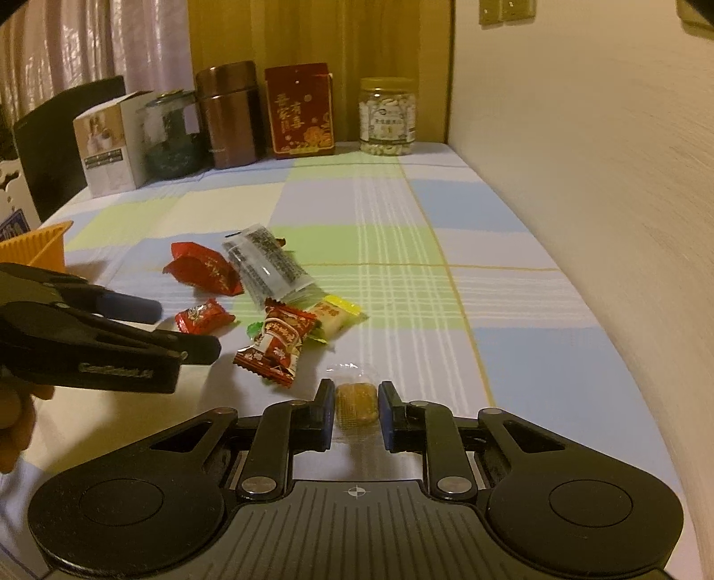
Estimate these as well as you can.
Judging from the image, how far is the bench at column 491, row 250 from pixel column 397, row 87? (Unit: centimetres)
about 35.0 cm
Is the bench at column 491, row 250 set back farther from the camera than pixel column 545, row 316? Reply YES or NO.
YES
Distance of pixel column 598, row 111 relative to pixel column 545, row 316? (Unit: centimetres)
about 18.4 cm
Find the distance between pixel column 362, row 240 and the camera. (Unit: centimetres)
about 31.7 cm
What's nearer the camera in this picture, pixel column 463, row 424 or pixel column 397, row 87?
pixel column 463, row 424
Tell me the distance between the camera and pixel column 474, row 327. (Unit: centimetres)
about 22.4 cm
Tell me which of pixel column 598, row 111 and pixel column 363, row 156 sits nearer to the lens.
pixel column 598, row 111
What's the spatial distance between pixel column 362, row 240 and pixel column 363, row 156? (Unit: centimetres)
about 28.8 cm
